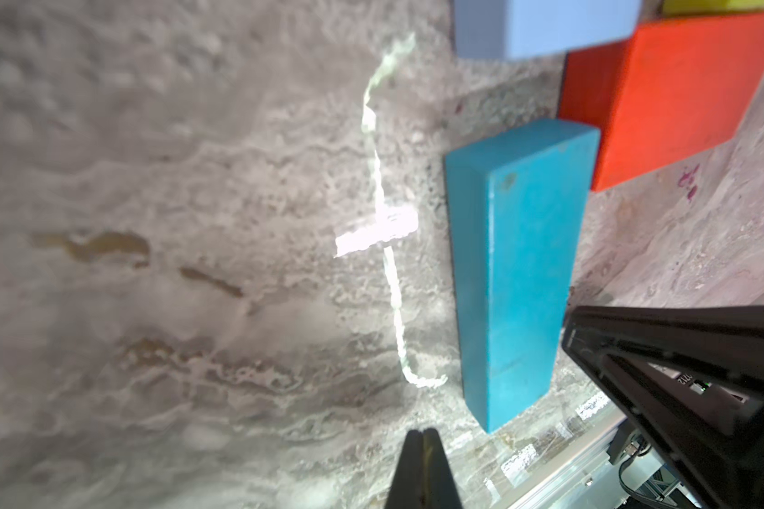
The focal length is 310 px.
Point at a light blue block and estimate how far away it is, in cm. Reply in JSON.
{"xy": [519, 177], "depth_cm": 5.7}
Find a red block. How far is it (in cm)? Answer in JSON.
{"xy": [665, 88], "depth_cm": 6.5}
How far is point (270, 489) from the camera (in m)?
0.09
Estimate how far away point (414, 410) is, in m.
0.10
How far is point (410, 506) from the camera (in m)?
0.07
